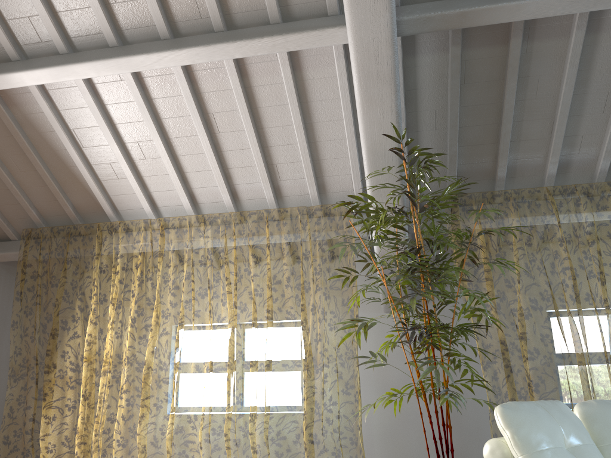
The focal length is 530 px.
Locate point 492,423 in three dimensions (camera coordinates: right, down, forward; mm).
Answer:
(3279, 3415, 9276)

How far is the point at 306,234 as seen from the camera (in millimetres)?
12218

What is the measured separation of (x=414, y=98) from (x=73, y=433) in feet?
42.3

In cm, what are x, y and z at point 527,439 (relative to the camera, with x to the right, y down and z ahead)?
(87, 82, 207)

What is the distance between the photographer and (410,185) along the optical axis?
3.40m

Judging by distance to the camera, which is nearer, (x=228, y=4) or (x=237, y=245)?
(x=228, y=4)

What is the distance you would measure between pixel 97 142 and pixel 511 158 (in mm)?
3732

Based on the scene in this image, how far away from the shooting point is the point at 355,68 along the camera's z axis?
3522 mm

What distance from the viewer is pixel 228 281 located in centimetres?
2019

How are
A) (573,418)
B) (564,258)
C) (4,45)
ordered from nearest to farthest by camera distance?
(573,418), (4,45), (564,258)

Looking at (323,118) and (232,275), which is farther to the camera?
(232,275)

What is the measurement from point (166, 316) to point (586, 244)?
9.83 m

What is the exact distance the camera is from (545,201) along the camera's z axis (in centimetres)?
998

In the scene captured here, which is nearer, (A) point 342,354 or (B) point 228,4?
(B) point 228,4

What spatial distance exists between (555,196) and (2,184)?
912 cm

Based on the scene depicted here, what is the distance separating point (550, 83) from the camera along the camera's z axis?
4.13 meters

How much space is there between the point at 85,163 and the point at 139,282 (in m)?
9.77

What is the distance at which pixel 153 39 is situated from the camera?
4.09 m

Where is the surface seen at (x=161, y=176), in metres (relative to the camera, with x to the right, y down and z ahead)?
(-1.39, -0.51, 5.11)

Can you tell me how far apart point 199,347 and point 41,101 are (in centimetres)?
969

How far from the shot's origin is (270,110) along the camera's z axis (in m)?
4.48

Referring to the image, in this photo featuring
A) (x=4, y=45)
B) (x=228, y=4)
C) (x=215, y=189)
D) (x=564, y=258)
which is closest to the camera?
(x=228, y=4)

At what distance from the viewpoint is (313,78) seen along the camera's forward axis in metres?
4.24
